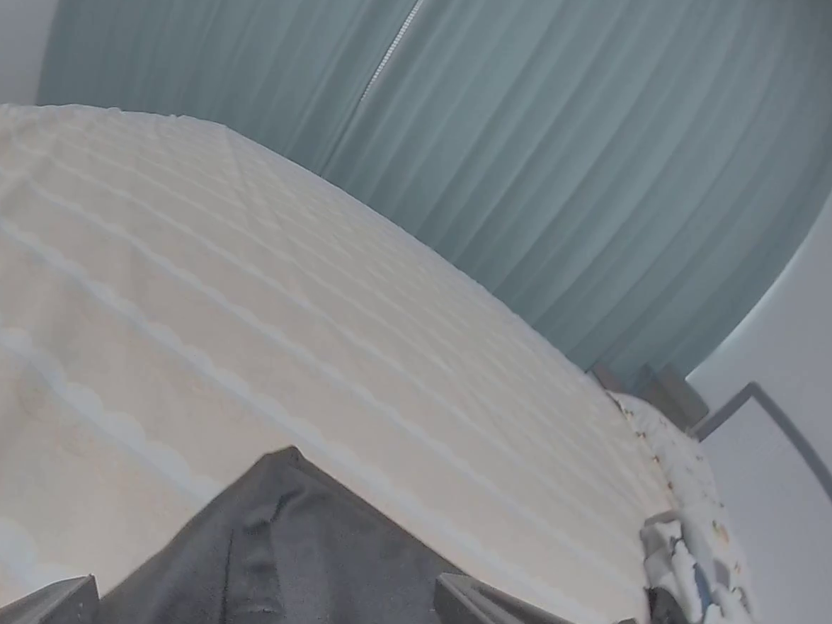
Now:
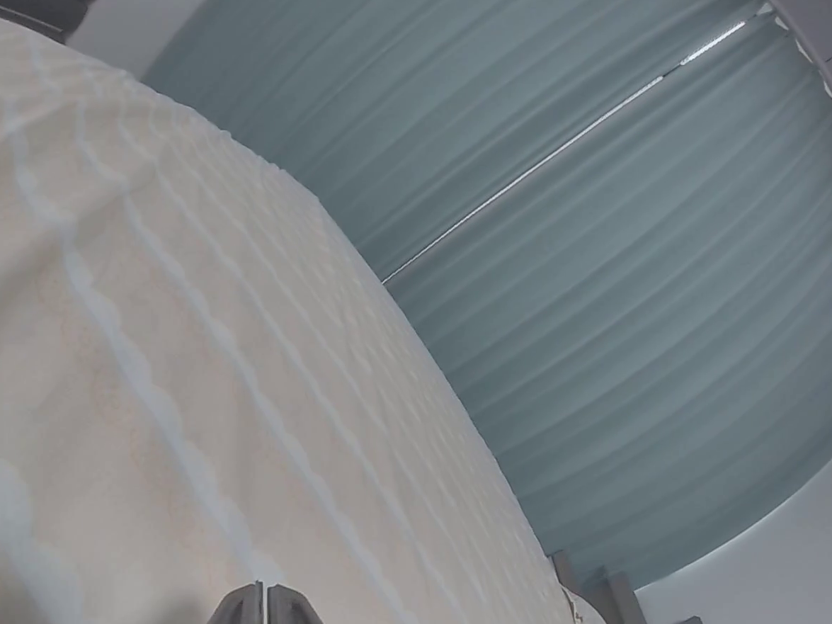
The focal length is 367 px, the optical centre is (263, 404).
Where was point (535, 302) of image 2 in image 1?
[469, 130]
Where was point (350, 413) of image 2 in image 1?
[248, 252]
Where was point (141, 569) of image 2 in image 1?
[63, 327]
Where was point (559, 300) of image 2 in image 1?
[491, 120]
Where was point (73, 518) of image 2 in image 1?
[22, 312]
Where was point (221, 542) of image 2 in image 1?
[118, 315]
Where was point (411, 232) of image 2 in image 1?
[327, 118]
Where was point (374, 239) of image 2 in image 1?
[298, 139]
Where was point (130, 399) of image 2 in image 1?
[50, 267]
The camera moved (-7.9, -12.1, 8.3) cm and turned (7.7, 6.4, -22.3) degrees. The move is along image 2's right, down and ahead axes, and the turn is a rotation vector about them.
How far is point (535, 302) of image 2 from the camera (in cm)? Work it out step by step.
Same point in image 1: (469, 130)
Lens distortion: too large to triangulate
Depth ≈ 104.9 cm
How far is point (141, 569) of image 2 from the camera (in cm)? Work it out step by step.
Same point in image 1: (63, 327)
Lens distortion: too large to triangulate
Depth ≈ 11.3 cm
